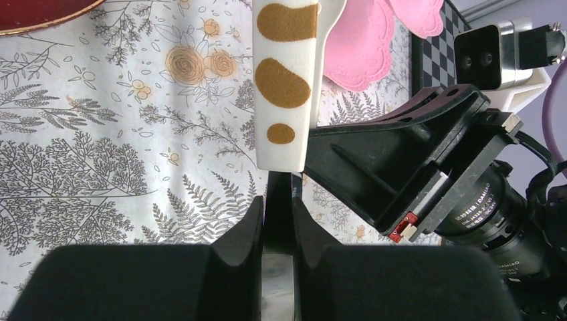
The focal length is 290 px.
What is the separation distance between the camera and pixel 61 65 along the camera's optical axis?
0.732ft

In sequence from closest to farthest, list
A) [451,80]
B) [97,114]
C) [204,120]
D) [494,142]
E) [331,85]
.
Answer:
[494,142] → [97,114] → [204,120] → [331,85] → [451,80]

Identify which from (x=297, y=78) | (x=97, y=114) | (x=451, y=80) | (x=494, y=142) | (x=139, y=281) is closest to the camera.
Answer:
(x=139, y=281)

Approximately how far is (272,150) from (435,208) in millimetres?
105

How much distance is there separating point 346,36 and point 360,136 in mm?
328

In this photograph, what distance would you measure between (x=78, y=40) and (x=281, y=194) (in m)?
0.226

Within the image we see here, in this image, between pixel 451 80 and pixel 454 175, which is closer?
pixel 454 175

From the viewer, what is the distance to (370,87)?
477 mm

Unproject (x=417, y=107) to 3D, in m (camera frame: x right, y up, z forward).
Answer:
(0.089, 0.038, 0.191)

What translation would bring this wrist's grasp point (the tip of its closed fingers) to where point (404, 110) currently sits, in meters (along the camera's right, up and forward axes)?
(0.082, 0.054, 0.042)

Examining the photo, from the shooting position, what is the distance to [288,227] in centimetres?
12.7

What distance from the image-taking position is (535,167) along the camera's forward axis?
2.176 feet

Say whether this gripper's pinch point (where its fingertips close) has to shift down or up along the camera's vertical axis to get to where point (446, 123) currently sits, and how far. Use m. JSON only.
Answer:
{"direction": "up", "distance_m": 0.042}

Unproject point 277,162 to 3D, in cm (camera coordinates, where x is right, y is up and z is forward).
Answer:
(-0.3, 0.1, 12.2)

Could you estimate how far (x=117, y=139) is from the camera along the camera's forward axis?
242mm

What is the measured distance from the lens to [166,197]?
0.863 feet

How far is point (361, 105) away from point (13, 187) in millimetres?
420

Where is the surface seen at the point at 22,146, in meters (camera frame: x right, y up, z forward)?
(-0.189, 0.012, 0.205)

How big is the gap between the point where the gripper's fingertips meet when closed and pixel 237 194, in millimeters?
167

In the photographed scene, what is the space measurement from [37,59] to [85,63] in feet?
0.099

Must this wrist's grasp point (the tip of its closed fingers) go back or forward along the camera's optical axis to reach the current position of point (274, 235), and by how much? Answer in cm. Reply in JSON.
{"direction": "back", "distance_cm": 2.4}

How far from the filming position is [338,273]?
3.6cm

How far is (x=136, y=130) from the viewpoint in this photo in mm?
252

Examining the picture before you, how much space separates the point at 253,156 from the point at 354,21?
0.297 m

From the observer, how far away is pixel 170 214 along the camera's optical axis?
0.864ft

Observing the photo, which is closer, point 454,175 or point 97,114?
point 454,175

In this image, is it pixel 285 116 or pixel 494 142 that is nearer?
pixel 285 116
